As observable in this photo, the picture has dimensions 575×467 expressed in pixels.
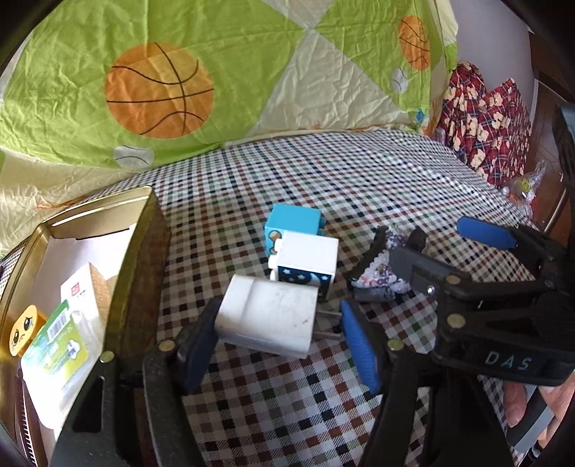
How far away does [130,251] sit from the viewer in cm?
11.5

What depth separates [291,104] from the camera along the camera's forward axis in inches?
12.32

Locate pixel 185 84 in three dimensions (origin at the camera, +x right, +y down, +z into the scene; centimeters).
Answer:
(-13.0, -22.0, 21.9)

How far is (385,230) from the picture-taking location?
16.0 cm

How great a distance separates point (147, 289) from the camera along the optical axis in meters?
0.129

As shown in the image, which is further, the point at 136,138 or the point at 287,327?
the point at 136,138

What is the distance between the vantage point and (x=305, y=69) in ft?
0.894

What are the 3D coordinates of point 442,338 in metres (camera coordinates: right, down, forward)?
(0.054, 0.031, 0.054)

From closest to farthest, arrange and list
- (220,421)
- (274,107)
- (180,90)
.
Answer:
(220,421)
(180,90)
(274,107)

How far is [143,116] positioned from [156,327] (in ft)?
0.893

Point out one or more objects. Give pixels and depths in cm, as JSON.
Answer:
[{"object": "tin box", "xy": [144, 252], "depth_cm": 13.2}, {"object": "white charger", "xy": [268, 322], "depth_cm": 9.9}]

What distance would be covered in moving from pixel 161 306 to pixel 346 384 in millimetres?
139

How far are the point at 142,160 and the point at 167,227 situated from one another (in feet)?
0.614

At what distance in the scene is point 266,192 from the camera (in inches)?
9.61

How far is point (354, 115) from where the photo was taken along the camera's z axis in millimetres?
370

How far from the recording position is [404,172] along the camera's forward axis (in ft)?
0.951

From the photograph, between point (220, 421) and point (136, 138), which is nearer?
point (220, 421)

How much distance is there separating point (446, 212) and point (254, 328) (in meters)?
0.269
